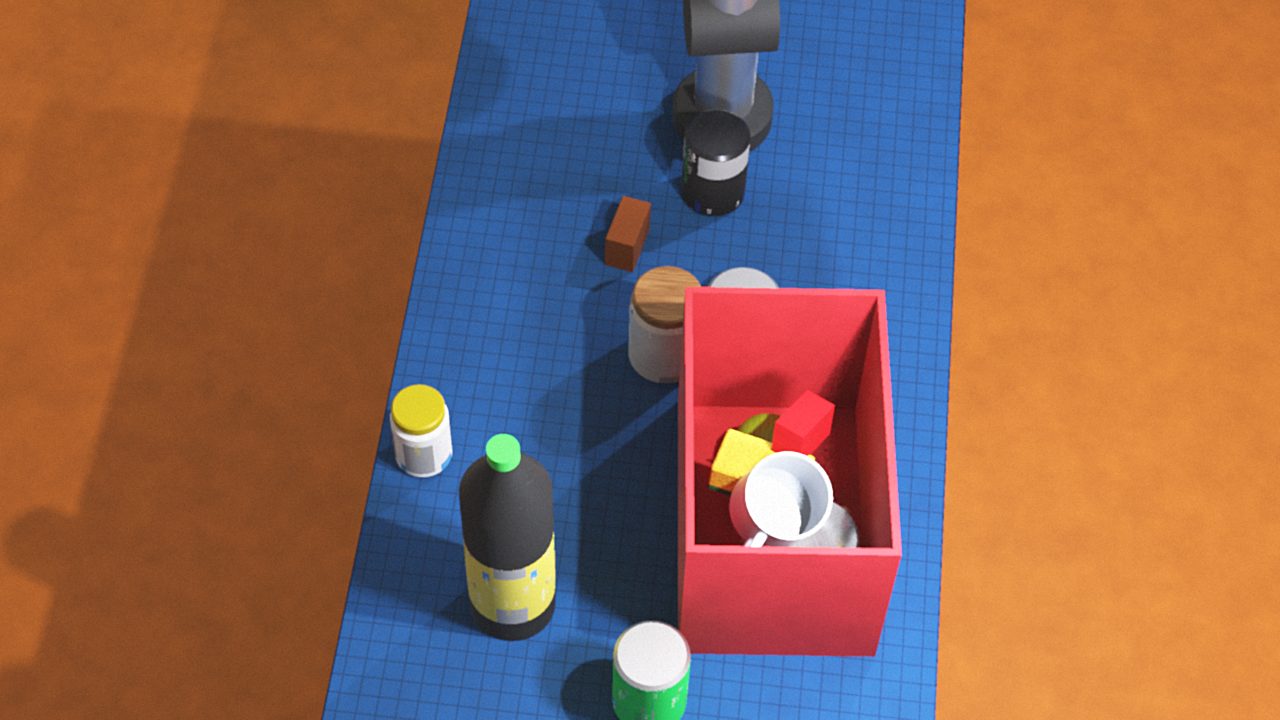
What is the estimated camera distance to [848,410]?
7.798 feet

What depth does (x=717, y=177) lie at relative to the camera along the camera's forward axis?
245.3 centimetres

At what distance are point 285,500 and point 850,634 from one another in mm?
1246

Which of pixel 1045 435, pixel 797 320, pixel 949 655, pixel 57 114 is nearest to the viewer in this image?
pixel 797 320

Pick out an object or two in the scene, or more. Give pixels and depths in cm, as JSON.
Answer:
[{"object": "bottle", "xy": [508, 541], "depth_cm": 204.3}, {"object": "jar", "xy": [658, 322], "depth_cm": 229.6}]

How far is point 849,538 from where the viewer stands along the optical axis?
2.196 metres

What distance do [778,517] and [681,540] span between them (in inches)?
4.03

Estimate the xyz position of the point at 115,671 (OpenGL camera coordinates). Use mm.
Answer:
(-728, -432, -3037)

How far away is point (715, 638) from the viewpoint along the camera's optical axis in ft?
7.181

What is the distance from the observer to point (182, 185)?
349.6 cm

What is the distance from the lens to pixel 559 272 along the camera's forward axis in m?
2.472

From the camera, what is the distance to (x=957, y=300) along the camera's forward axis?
3405 mm

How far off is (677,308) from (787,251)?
0.790 ft

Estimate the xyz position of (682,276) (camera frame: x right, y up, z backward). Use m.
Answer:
(0.045, 0.089, -2.325)

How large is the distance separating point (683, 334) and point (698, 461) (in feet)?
0.568

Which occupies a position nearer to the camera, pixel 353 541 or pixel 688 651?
pixel 688 651

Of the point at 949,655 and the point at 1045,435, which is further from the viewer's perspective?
the point at 1045,435

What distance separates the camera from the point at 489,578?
2.113 metres
